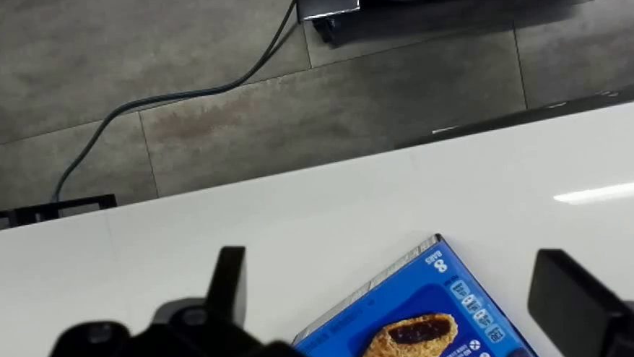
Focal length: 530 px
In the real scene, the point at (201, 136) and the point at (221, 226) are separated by 971 mm, point to point.
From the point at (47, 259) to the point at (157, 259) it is 110 mm.
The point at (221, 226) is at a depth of 448 mm.
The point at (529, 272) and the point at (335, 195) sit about 160 mm from each other.
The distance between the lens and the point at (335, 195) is 431 mm.
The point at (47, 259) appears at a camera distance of 476 mm.
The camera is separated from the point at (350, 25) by 1300 mm.
